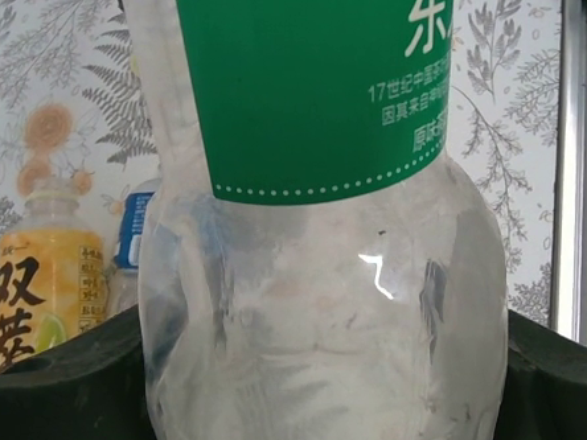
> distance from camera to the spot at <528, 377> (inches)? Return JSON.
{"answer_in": 2.8}
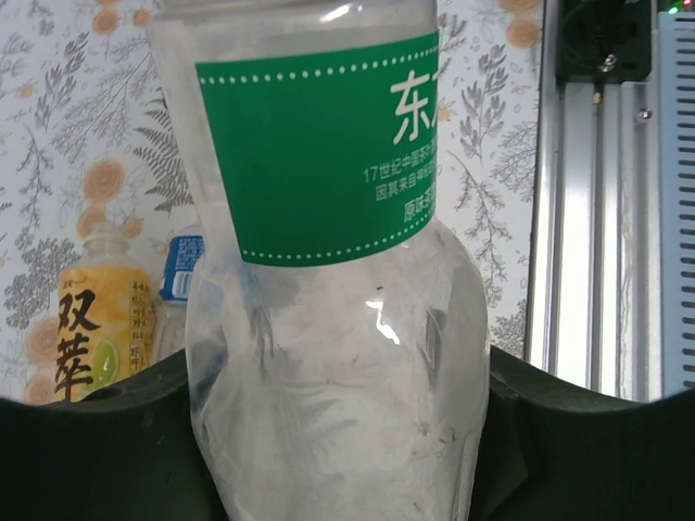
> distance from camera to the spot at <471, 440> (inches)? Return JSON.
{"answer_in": 3.0}
